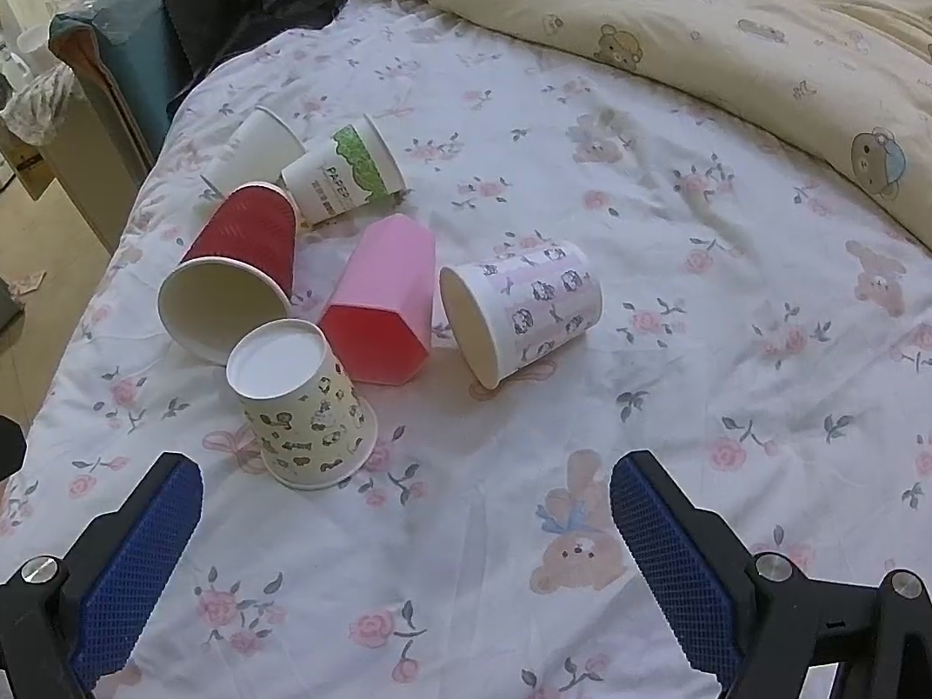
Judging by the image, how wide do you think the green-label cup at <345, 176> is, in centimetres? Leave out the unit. 5.6
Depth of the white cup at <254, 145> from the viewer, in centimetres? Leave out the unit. 44.0
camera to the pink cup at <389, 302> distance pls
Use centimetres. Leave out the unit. 28.4
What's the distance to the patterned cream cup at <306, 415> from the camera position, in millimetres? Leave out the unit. 252
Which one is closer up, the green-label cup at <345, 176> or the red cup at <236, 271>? red cup
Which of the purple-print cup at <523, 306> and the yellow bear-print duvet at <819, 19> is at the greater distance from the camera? yellow bear-print duvet
